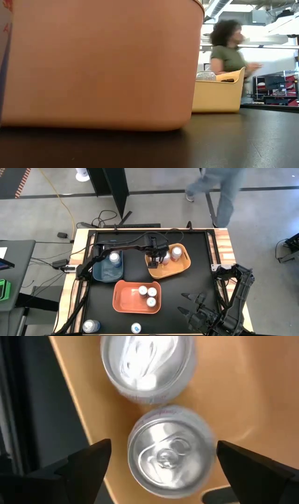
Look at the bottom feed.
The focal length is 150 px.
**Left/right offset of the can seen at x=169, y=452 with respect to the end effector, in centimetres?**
0.1 cm right

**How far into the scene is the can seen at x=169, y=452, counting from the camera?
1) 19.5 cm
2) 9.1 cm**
2

